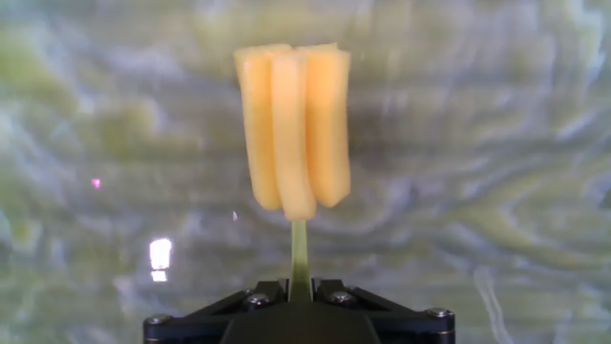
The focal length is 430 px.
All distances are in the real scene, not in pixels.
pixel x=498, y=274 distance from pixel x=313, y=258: 5.0 inches.
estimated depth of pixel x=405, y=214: 10.4 inches.
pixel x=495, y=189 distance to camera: 9.9 inches.
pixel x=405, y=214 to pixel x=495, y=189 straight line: 2.1 inches.
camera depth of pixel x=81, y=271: 12.1 inches.
